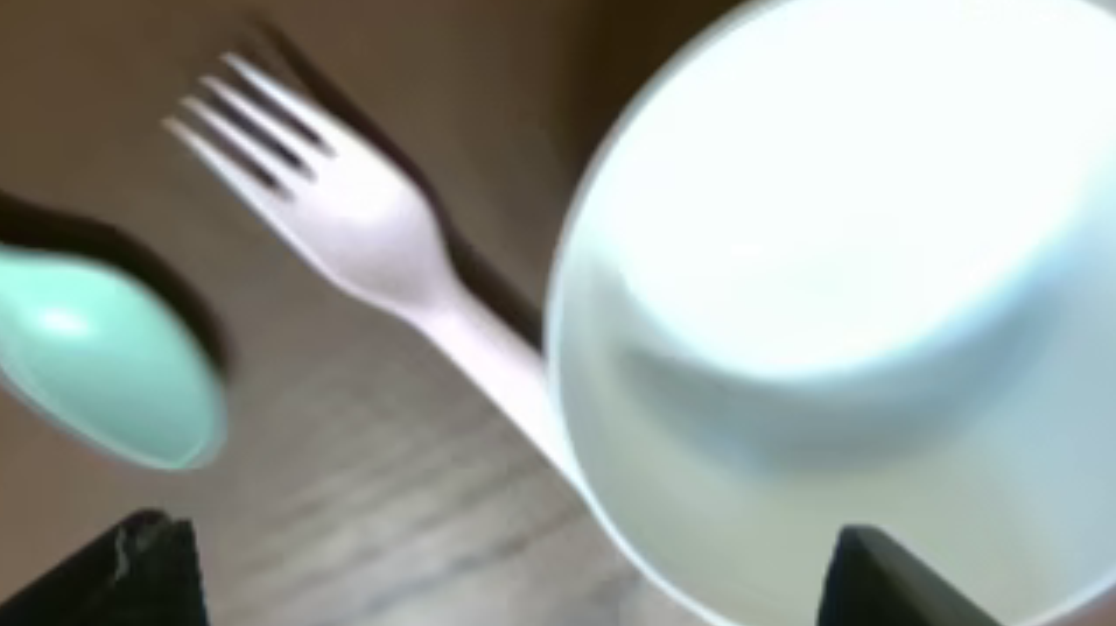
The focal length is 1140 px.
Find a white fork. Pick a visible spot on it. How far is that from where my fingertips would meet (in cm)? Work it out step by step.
Where the fingertips would meet: pixel (494, 615), depth ≈ 9.5 cm
White fork: pixel (316, 180), depth ≈ 21.4 cm
Ahead = object depth − fingertip depth = 21.4 − 9.5 = 11.9 cm
Right of the fingertips ≈ -3.4 cm
Down from the fingertips ≈ -3.8 cm
Distance = √(ahead² + right² + down²) = √(11.9² + (-3.4)² + (-3.8)²) = 12.9 cm
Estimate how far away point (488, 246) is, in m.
0.22
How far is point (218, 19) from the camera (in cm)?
20.9
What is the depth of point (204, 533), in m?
0.24
